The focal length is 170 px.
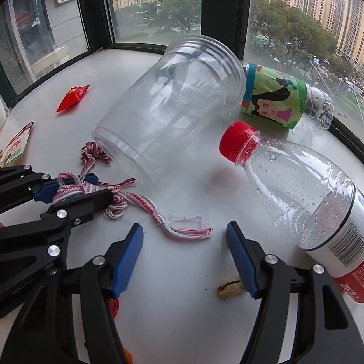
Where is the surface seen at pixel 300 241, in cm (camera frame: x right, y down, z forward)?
(8.3, 4.1, 9.3)

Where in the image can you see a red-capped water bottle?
(314, 201)

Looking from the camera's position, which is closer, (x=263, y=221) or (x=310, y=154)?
(x=310, y=154)

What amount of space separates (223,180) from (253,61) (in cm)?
23.4

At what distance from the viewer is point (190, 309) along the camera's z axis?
0.308ft

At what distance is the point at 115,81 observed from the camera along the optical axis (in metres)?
0.26

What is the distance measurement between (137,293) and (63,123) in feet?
0.81

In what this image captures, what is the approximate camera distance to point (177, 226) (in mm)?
125

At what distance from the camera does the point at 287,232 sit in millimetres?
118

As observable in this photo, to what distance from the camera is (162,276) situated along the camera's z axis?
0.11 metres

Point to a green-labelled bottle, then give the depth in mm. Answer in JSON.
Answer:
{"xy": [274, 98], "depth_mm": 141}

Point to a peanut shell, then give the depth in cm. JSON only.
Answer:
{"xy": [228, 288], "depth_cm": 9.4}

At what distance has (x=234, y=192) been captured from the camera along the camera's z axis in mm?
138

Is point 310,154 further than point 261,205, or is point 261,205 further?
point 261,205

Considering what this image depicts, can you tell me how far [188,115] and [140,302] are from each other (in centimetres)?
13.7

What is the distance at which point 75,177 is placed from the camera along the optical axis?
12.1 centimetres

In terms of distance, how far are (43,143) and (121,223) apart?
189 mm

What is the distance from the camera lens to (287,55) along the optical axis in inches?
6.72

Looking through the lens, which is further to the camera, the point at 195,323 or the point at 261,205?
the point at 261,205

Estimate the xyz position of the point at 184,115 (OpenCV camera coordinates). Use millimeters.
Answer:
(2, -46, 113)
